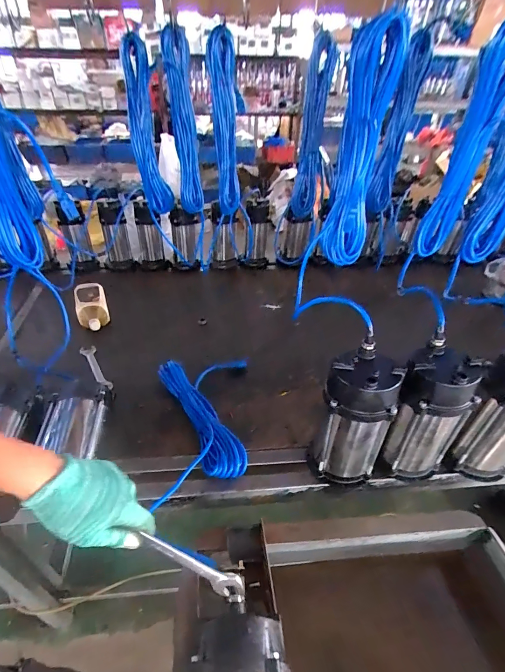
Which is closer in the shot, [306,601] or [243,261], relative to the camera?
[306,601]

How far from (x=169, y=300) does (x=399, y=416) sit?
3.307ft

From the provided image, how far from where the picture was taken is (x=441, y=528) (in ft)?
2.024

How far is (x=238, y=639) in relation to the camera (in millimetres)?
349

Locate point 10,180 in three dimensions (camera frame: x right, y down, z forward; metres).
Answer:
(-0.531, -0.320, 0.825)

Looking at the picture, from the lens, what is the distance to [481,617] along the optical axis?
59.4cm

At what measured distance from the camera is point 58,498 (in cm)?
31.1

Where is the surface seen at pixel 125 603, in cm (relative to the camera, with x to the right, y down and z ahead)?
(-45.1, 94.3, 104.4)

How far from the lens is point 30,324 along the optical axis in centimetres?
104.6

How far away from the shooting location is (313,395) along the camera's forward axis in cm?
82.8

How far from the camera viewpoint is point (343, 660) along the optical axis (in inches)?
21.93

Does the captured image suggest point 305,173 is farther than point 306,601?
Yes

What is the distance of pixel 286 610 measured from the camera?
595mm

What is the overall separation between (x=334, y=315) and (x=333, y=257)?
0.289 m

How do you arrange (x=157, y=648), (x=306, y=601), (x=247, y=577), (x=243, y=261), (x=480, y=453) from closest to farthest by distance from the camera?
(x=247, y=577) → (x=306, y=601) → (x=480, y=453) → (x=157, y=648) → (x=243, y=261)

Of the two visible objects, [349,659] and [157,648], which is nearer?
[349,659]

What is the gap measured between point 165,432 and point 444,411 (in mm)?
547

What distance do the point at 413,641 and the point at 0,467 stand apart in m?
0.752

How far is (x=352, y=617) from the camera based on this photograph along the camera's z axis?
0.594 meters

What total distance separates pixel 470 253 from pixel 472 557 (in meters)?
0.638

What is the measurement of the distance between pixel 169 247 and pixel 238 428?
0.820 m

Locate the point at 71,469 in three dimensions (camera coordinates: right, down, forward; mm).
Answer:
(-189, 140, 332)

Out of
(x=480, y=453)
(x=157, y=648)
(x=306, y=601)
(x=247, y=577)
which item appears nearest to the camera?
(x=247, y=577)
